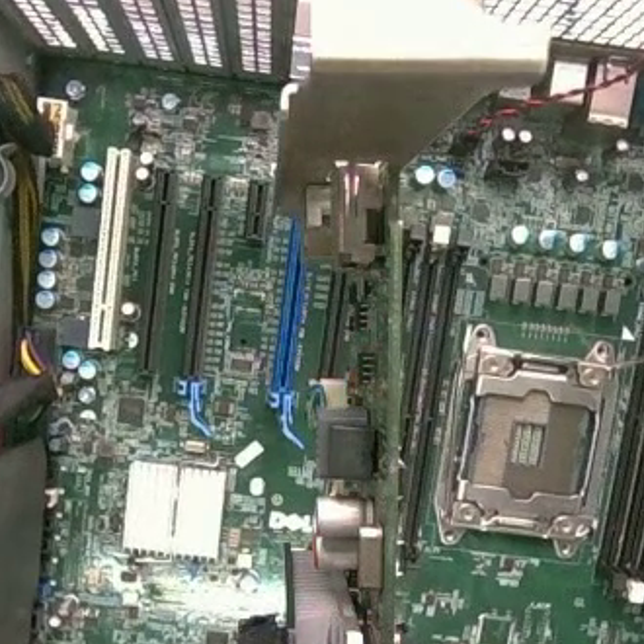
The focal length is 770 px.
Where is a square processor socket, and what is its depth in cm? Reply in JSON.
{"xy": [529, 426], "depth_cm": 35.4}
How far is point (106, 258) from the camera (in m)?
0.33
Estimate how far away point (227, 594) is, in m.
0.36
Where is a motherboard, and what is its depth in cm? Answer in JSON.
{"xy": [582, 239], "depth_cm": 33.8}
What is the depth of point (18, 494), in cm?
30.2
